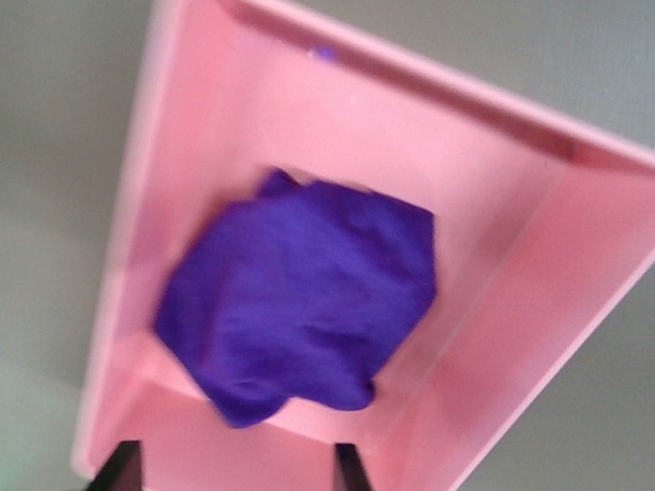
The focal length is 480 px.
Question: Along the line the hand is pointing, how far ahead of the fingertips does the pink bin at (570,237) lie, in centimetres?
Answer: approx. 12.2 centimetres

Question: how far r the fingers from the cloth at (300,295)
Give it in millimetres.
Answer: approx. 180 millimetres

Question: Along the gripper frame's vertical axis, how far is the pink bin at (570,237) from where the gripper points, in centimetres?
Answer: 7.6 centimetres up

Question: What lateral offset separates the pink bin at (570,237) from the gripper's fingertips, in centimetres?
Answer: 18.5 centimetres right

